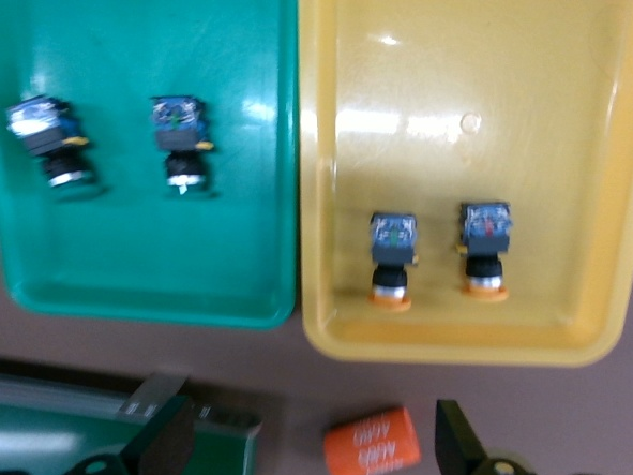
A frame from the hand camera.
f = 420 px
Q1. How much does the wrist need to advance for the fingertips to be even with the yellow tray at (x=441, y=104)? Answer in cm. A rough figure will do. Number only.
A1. 18

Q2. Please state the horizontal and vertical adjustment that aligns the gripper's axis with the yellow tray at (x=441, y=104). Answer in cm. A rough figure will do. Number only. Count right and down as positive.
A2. [9, -16]

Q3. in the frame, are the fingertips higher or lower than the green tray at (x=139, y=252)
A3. lower

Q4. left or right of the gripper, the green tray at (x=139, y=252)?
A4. left

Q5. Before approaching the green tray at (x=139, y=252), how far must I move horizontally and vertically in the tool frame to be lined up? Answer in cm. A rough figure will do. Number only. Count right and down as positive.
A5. [-17, -4]

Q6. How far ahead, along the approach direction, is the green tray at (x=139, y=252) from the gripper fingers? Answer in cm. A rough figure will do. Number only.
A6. 21

